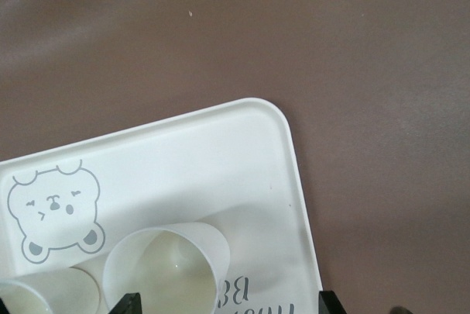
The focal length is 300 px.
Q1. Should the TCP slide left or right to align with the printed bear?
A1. left

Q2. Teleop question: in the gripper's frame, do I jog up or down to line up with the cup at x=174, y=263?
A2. down

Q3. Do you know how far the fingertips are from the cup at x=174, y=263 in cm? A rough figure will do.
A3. 12

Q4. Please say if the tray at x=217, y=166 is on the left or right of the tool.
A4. left

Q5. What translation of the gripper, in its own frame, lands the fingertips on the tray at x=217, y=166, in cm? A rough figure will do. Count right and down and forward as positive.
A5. [-2, -7, 11]

